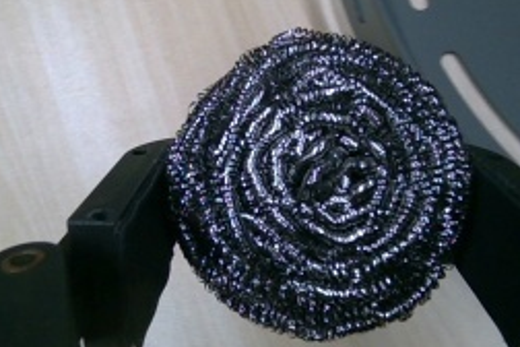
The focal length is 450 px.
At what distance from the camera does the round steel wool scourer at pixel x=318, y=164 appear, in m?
0.078
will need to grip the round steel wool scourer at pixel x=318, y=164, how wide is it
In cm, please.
5.3
